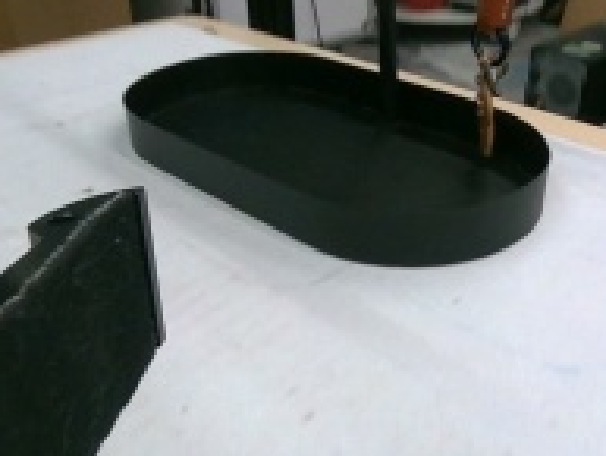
Question: Compute the depth of the keychain @ (491, 29) in camera coordinates. (in cm)
Answer: Somewhere near 32.6 centimetres.

Question: Figure out whether point (547, 382) or the black oval tray @ (215, 117) is nearer the camera.
Answer: Point (547, 382) is nearer the lens.

Question: For point (95, 86) and point (576, 127), whose distance to the camera is larger?
Answer: point (95, 86)

Question: How far is point (434, 29) from me, looking through this camera, in cm?
Answer: Approximately 293.4 centimetres.

Question: What's the range from the camera to point (45, 117), in cm?
Answer: The camera is 52.0 centimetres from point (45, 117).

Question: hey which is further back, point (328, 23) or point (10, 202)
Answer: Point (328, 23) is farther.

Question: Taking depth into account, what's the distance between point (547, 382) and the keychain @ (491, 29), in cm?
Answer: It's about 17.4 centimetres.

